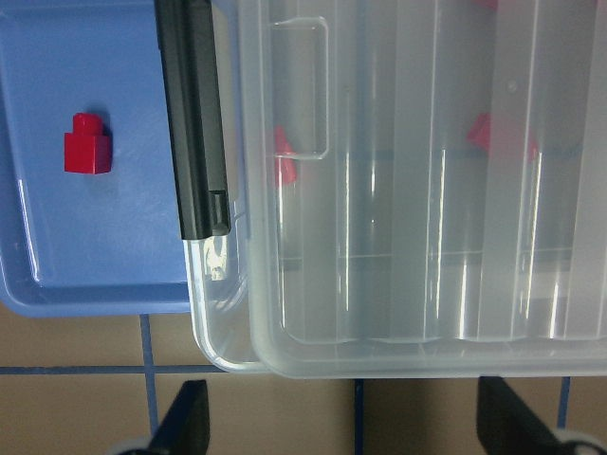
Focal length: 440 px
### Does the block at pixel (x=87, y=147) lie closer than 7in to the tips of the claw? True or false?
false

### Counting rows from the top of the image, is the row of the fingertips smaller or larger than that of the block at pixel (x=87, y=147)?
The row number is larger for the fingertips.

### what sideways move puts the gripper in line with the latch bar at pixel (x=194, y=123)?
8.3cm left, roughly.

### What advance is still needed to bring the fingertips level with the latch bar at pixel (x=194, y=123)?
It's 12.7cm.

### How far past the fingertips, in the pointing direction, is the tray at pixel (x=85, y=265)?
The tray at pixel (x=85, y=265): 30.9cm.

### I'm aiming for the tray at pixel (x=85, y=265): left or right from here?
Looks like left.

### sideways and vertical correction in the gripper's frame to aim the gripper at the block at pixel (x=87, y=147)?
You'd move 22.2cm left and 10.6cm up.

